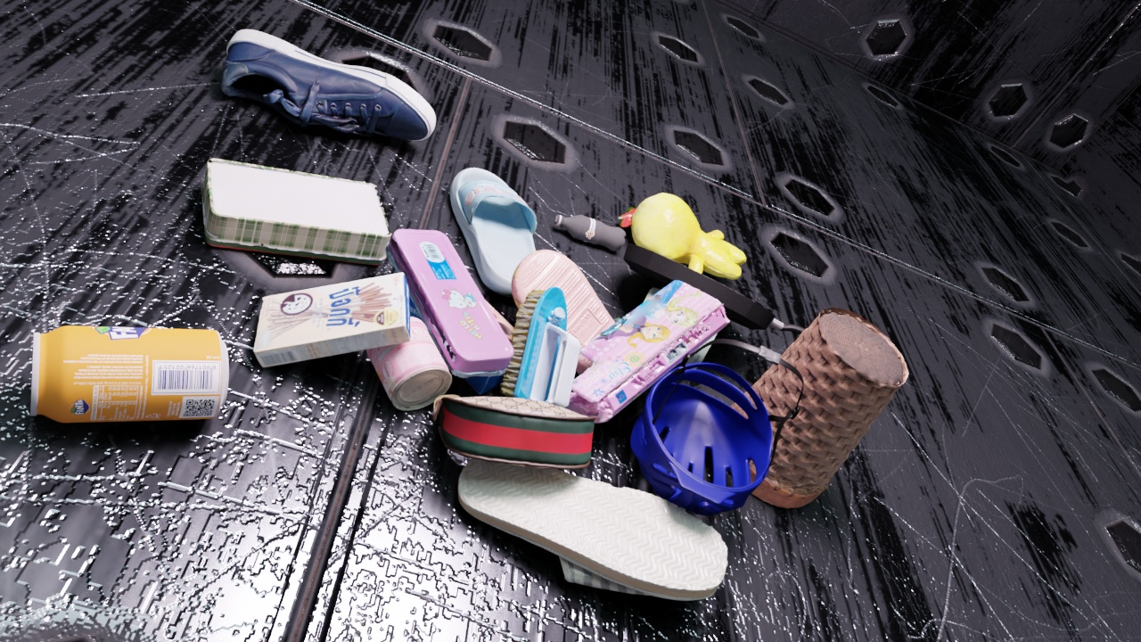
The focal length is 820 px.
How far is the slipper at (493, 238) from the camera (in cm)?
110.5
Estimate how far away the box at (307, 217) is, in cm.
96.2
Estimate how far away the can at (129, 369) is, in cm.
69.0
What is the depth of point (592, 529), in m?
0.773
